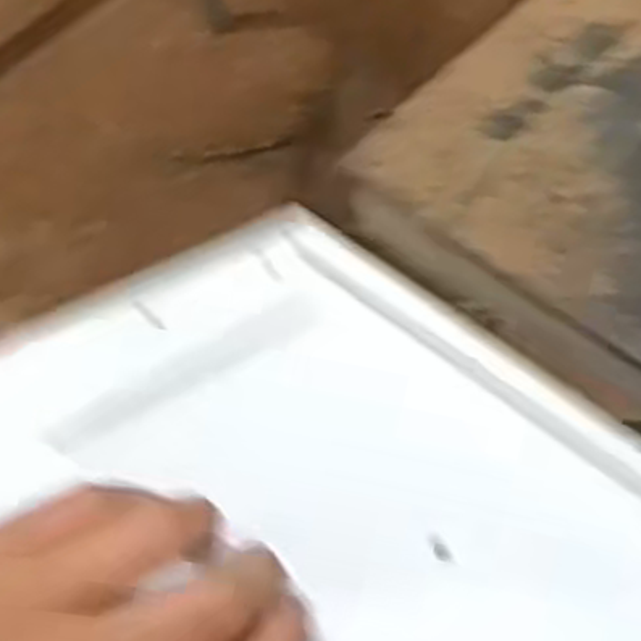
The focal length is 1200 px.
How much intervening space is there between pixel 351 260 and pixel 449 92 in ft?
0.690

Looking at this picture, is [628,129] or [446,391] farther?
[628,129]

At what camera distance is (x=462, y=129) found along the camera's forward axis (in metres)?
0.656

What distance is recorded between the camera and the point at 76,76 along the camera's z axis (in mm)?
1832

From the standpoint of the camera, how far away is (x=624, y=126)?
643mm

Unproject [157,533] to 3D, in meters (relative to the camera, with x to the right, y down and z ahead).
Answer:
(-0.042, 0.055, 0.310)

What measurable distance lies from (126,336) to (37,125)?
1443mm

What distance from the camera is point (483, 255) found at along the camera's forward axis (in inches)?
23.32

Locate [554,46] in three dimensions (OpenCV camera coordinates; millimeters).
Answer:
(132, -153, 686)

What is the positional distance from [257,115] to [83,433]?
1.426 metres

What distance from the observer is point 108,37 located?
184.0cm

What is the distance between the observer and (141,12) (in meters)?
1.825

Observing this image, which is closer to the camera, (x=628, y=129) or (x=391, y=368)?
(x=391, y=368)

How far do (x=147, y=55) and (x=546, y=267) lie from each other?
4.288 feet

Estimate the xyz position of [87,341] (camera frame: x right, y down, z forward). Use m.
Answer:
(-0.075, 0.008, 0.407)

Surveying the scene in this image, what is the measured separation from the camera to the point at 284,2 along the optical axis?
5.864 ft

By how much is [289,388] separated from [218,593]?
130 millimetres

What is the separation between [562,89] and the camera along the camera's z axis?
66.6 cm

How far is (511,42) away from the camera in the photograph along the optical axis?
69.2cm

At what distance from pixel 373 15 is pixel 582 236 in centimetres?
127.5
